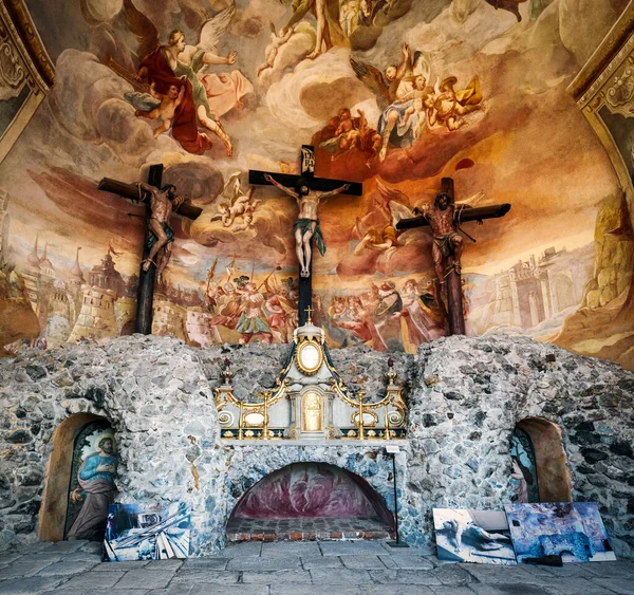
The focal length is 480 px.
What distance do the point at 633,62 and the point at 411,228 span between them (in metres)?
5.99

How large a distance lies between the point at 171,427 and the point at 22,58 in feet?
25.5

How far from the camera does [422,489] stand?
870 cm

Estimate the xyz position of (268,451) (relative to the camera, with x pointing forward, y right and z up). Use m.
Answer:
(9.16, -0.93, -2.97)

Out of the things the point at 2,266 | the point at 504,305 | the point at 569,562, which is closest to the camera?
the point at 569,562

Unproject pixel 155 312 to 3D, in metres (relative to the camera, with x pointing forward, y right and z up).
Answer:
(12.15, -4.12, -0.38)

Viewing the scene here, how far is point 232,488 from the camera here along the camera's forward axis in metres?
8.99

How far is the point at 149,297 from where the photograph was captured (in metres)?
11.1

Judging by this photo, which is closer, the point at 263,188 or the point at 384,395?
the point at 384,395

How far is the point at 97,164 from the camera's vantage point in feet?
39.3

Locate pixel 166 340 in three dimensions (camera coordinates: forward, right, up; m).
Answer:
(9.43, -2.99, -0.86)

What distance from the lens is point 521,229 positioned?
11844mm

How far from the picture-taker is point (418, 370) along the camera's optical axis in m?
9.83

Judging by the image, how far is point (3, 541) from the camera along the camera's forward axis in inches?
321

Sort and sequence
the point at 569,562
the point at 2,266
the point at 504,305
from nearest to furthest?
the point at 569,562, the point at 2,266, the point at 504,305

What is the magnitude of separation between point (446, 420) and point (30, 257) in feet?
30.4

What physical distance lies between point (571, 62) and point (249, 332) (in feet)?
32.9

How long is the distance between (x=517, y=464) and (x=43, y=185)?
38.9ft

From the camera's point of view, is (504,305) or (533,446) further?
(504,305)

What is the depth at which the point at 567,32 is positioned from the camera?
10.7 meters

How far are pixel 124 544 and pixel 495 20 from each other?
14091mm

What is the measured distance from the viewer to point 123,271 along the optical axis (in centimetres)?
1207

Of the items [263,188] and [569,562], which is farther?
[263,188]
